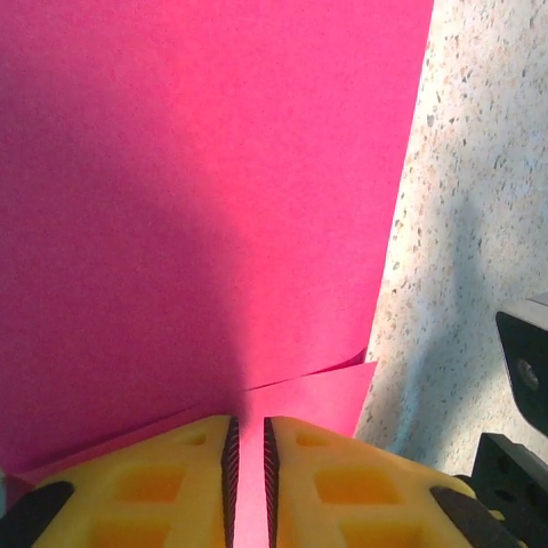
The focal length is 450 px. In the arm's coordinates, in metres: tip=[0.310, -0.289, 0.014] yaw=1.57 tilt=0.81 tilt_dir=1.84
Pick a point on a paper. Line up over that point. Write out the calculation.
Paper: pixel (188, 206)
Going straight down, the gripper lands at: (232, 425)
Error right in the picture ≈ -0.010 m
Error up in the picture ≈ 0.049 m
Picture right, in the arm's axes = (cos(yaw), sin(yaw)) = (cos(1.57), sin(1.57)) = (0.001, 1.000)
Picture up, in the arm's axes = (-sin(yaw), cos(yaw)) = (-1.000, 0.001)
Move = error right · picture right + error up · picture up = -0.010 · (0.001, 1.000) + 0.049 · (-1.000, 0.001) = (-0.049, -0.010) m
Target = tip + move = (0.310, -0.289) + (-0.049, -0.010) = (0.261, -0.299) m
Distance to move = √((-0.049)² + (-0.010)²) = 0.050 m
Lined up to begin with (within 0.02 m)? 0.050 ≥ 0.02, so no
